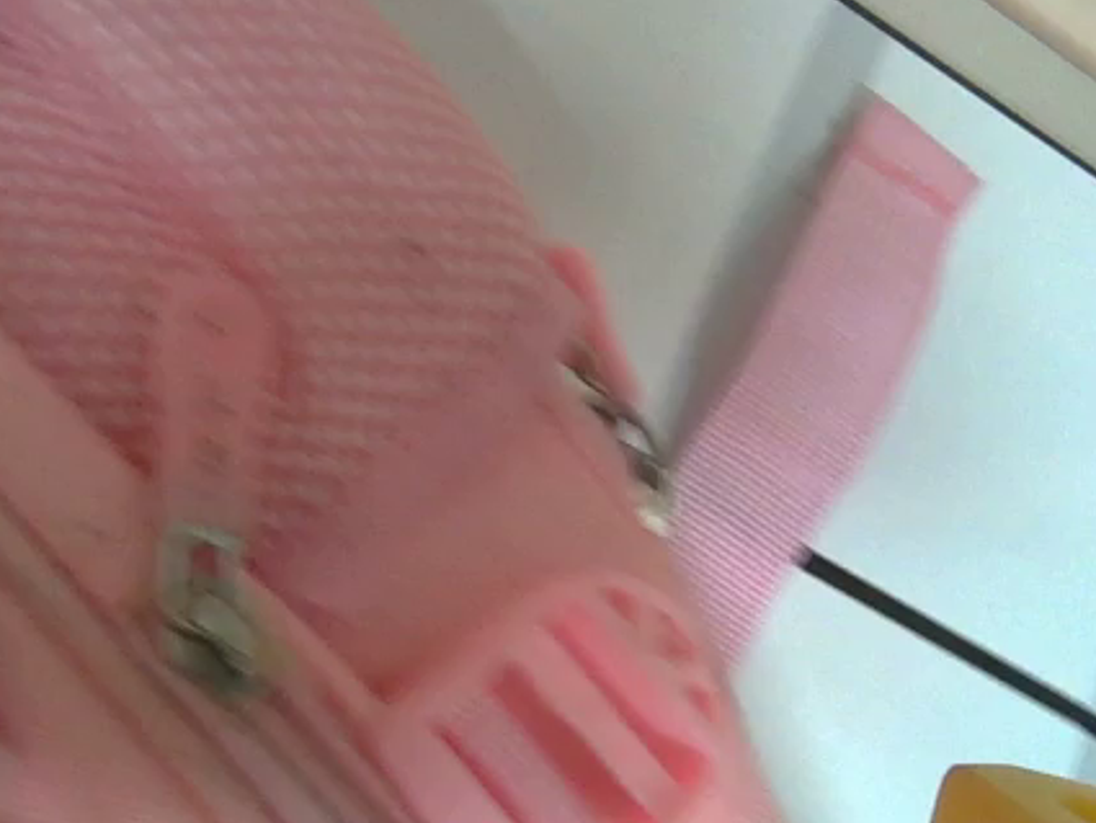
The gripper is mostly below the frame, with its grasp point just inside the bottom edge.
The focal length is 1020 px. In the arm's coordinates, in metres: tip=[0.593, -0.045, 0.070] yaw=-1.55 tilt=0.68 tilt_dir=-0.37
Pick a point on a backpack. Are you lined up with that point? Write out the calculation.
Backpack: pixel (127, 432)
Going straight down, the gripper lands at: (421, 791)
Offset right in the picture ≈ -0.030 m
Offset up in the picture ≈ 0.037 m
Picture right, in the arm's axes = (cos(yaw), sin(yaw)) = (cos(-1.55), sin(-1.55)) = (0.021, -1.000)
Picture up, in the arm's axes = (-sin(yaw), cos(yaw)) = (1.000, 0.021)
Move = offset right × picture right + offset up × picture up = -0.030 × (0.021, -1.000) + 0.037 × (1.000, 0.021) = (0.036, 0.031) m
Goal = tip + move = (0.593, -0.045) + (0.036, 0.031) = (0.629, -0.014) m
Distance to move = √(0.036² + 0.031²) = 0.048 m
Lined up (within 0.02 m)? 0.048 ≥ 0.02, so no
